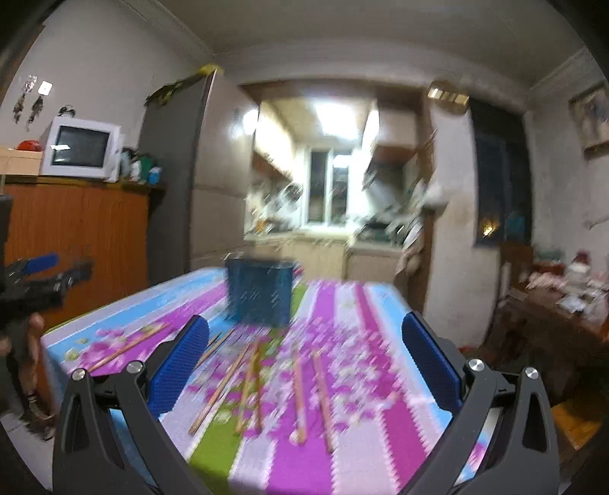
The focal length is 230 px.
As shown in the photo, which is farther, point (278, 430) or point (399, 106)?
point (399, 106)

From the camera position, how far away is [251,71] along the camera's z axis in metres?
1.559

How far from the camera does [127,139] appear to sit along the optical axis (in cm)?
104.1

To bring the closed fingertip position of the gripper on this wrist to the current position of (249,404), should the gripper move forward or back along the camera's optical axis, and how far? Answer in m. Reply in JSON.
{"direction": "forward", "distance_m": 0.115}

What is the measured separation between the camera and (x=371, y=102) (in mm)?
2013

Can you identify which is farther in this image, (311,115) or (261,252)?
(311,115)

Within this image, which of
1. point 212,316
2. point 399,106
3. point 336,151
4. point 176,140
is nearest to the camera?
point 212,316

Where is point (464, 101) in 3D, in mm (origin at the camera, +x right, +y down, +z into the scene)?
(1278, -1208, 1256)

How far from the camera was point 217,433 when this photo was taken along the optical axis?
0.187 metres

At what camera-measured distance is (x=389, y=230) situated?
2372mm

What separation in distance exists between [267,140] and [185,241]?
71.75 inches

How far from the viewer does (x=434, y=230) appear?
145.4cm

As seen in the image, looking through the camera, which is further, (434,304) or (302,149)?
(302,149)

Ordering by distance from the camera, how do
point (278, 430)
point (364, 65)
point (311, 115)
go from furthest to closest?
1. point (311, 115)
2. point (364, 65)
3. point (278, 430)

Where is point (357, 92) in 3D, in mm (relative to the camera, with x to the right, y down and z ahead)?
(424, -1315, 1566)

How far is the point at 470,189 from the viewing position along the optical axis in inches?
54.43

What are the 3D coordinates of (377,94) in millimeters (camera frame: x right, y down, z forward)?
(594, -1305, 1553)

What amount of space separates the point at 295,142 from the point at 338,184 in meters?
1.024

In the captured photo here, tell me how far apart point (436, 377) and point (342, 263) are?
10.829 feet

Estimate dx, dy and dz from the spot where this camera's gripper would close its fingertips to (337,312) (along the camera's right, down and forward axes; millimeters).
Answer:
(81, 119, 462)

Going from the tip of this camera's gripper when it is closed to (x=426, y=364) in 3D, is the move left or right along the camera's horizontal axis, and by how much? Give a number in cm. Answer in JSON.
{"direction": "right", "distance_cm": 5.1}

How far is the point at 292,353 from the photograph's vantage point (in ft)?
1.250

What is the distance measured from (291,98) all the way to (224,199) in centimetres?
122.1

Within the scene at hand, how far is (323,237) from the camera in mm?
3356

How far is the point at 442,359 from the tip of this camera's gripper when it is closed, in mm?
77

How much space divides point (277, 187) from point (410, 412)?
3.852m

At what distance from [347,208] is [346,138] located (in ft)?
3.783
